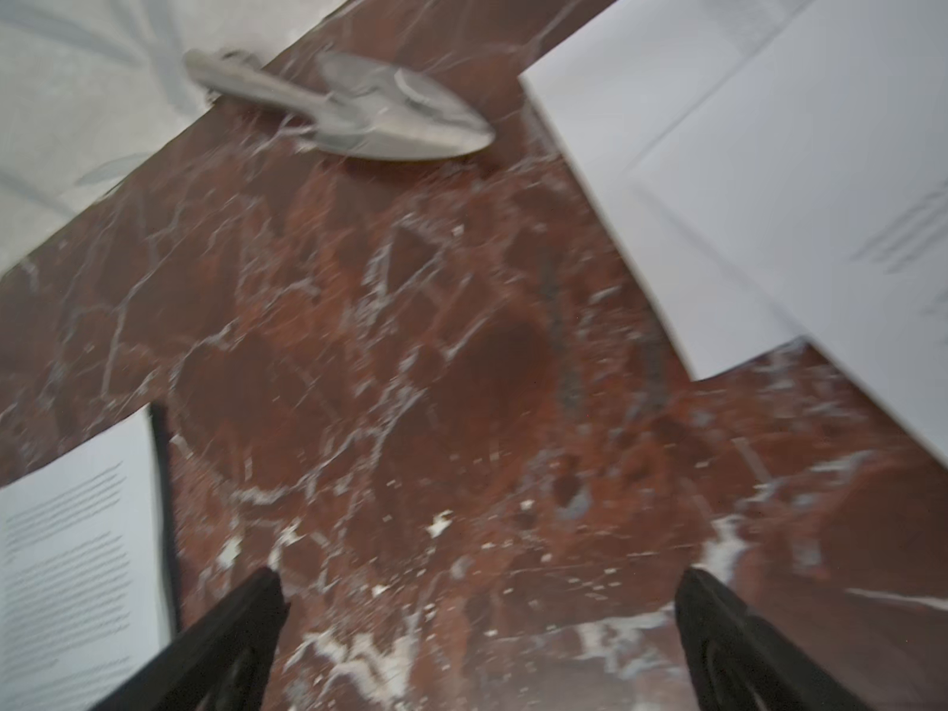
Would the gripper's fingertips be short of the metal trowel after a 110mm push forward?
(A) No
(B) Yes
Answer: (B) Yes
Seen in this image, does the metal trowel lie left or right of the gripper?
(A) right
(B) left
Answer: (B) left
